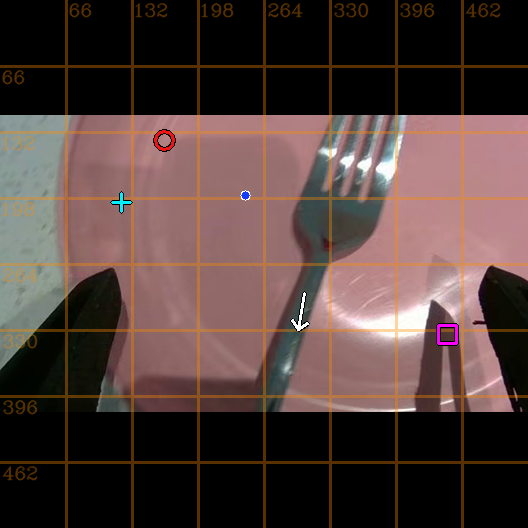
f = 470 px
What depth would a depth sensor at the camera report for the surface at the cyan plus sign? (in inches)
5.8 in
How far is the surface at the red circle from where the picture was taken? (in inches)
6.2 in
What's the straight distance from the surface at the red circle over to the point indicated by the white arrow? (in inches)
3.0 in
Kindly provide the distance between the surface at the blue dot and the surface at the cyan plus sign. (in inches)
1.5 in
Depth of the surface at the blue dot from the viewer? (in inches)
6.1 in
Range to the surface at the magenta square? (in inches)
5.6 in
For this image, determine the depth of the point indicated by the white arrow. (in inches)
5.5 in
